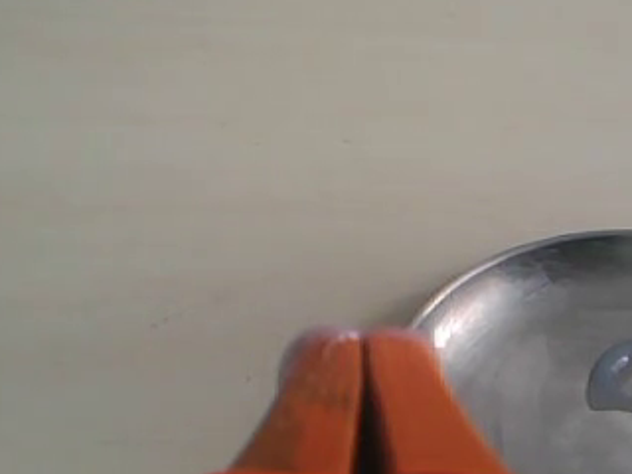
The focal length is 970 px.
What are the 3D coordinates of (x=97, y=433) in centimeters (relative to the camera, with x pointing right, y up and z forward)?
(-7.3, -6.5, 34.0)

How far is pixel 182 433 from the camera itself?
0.342 m

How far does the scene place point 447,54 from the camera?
22.36 inches

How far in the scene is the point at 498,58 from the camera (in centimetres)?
56.8

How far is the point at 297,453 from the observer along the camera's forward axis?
0.089 meters

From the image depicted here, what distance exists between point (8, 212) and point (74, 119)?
0.078m

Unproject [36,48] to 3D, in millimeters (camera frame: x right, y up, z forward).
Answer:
(-154, 105, 540)

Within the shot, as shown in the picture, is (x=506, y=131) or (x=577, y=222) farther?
(x=506, y=131)

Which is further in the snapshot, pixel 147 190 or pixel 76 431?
pixel 147 190

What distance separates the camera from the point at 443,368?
1.197 ft

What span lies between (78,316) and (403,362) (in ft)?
0.954

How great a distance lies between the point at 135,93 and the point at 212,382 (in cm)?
20.5

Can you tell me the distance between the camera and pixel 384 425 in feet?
0.317

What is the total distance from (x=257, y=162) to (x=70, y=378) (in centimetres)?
15.1

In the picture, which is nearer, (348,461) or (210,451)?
(348,461)

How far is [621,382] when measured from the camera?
0.370m

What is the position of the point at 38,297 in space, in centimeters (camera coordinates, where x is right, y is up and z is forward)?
(-10.8, -2.3, 38.9)

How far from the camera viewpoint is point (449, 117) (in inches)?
20.19

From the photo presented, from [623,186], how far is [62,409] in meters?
0.281

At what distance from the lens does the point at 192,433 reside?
34.2 cm

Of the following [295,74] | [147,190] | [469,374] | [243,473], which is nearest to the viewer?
[243,473]

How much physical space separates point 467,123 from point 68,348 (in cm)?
24.2

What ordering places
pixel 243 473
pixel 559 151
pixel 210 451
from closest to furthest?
pixel 243 473 → pixel 210 451 → pixel 559 151
